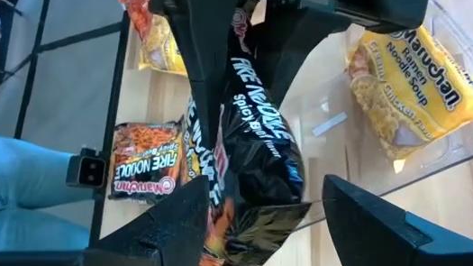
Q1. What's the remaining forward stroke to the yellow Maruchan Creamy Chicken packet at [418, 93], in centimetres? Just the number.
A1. 16.3

